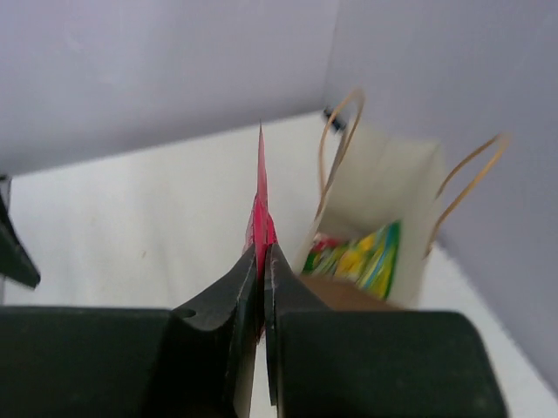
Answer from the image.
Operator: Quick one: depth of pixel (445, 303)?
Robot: Looks like 55.3 cm.
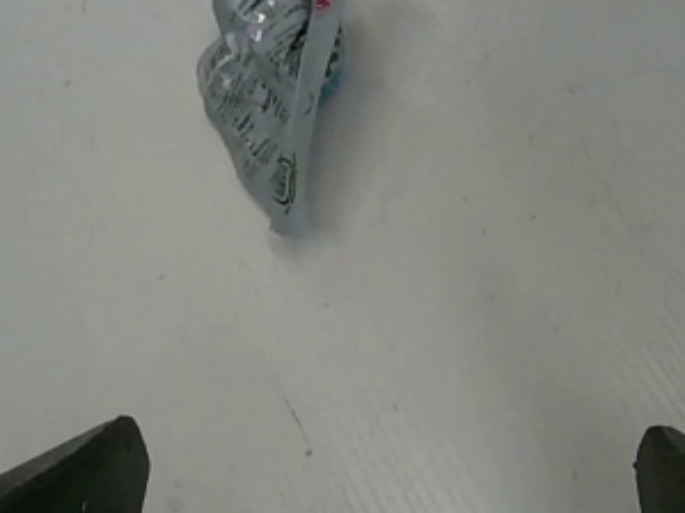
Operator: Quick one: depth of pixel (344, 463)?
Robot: Looks like 30.7 cm.
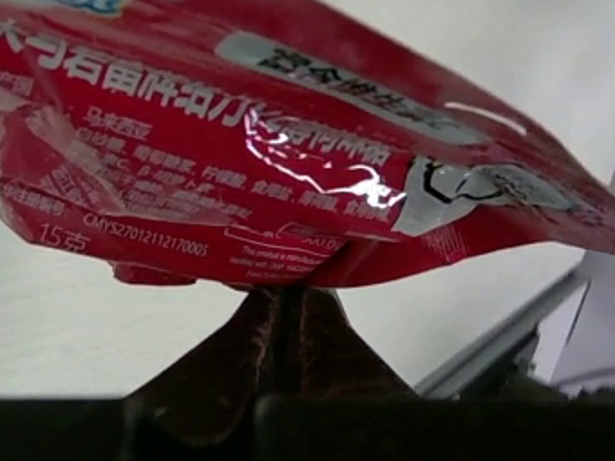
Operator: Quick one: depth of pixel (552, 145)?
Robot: Looks like 9.7 cm.
